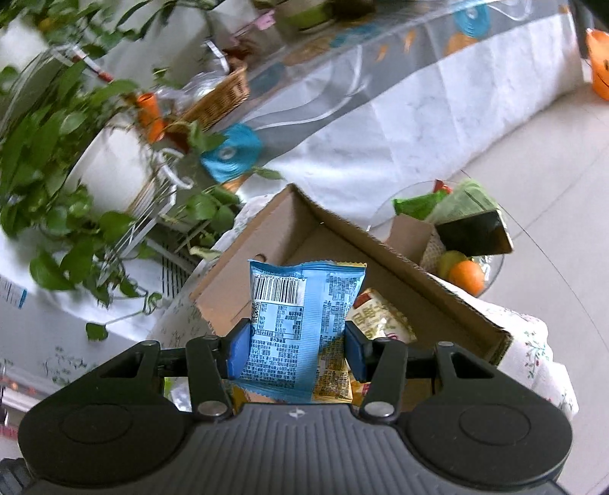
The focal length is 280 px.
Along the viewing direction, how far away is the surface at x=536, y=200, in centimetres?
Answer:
It's 48.4 centimetres away.
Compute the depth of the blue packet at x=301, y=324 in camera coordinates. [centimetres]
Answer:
Maybe 13.1 centimetres.
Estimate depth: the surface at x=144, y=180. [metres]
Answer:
Looks like 0.408 metres.
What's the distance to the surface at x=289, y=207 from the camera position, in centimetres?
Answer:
I'd say 35.0 centimetres.
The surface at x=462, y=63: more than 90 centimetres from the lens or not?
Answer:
no
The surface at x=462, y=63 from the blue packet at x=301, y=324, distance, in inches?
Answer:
~24.6 inches
